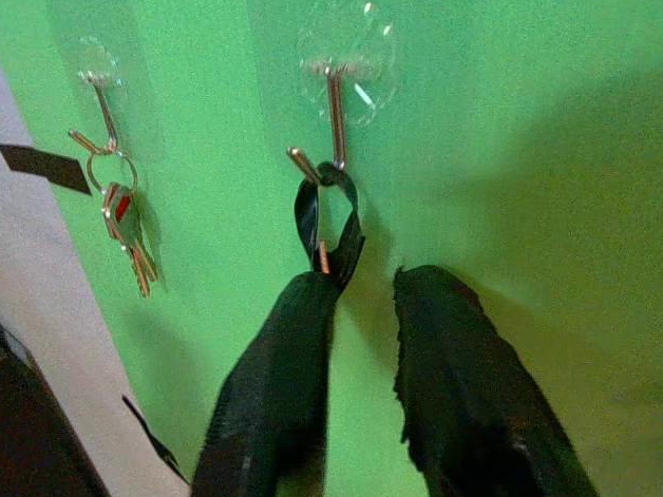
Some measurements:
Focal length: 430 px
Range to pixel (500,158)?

Somewhere near 76 mm.

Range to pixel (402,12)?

Somewhere near 74 mm.

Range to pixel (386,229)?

Somewhere near 98 mm.

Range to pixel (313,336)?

Somewhere near 76 mm.

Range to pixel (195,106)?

Somewhere near 117 mm.

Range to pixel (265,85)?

Somewhere near 100 mm.

